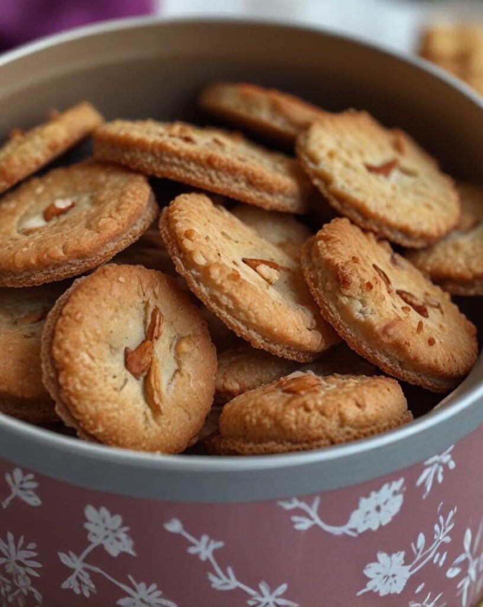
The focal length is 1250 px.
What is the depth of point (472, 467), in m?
0.31
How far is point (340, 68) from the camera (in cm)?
42.9
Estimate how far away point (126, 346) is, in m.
0.32
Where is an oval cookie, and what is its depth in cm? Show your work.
Position in the image: (206, 162)
Edge pixels: (96, 131), (314, 193)
Apparent span = sqrt((314 - 96)^2 + (193 - 131)^2) = 227 px
Real span: about 6.5 cm
Distance = focal length * real span / apparent span = 1250 * 6.5 / 227 = 35.8 cm
